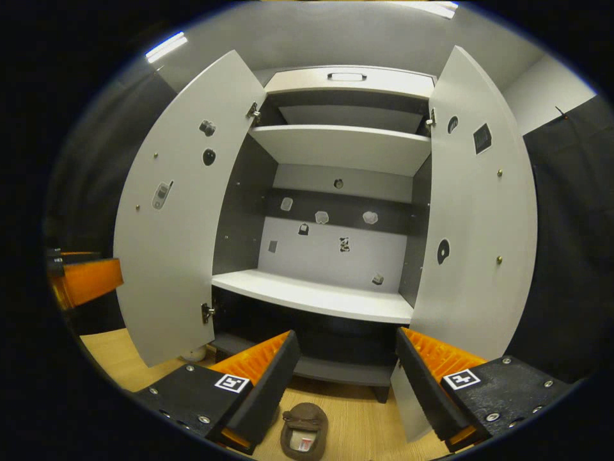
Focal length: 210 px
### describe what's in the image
A wide-angle view of a white and dark grey cabinet with both doors open and small stickers on it, with two orange and black gripper fingers in front and a brown shoe on the wood floor.

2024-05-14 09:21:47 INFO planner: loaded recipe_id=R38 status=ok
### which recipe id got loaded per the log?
The log shows recipe id R38.

### Has the open white two-door shoe cabinet at column 343, row 192 got more than 57 in of space between it and the camera?
No.

### Please tell me the depth of pixel column 189, row 193 as seen from the camera. In inches, please. Roughly is fine.
I'd estimate 14 in.

### Determine whether pixel column 352, row 89 or pixel column 456, row 162 is closer to the camera.
pixel column 456, row 162

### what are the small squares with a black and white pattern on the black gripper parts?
They look like printed fiducial marker tags.

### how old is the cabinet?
Can't tell from the photo.

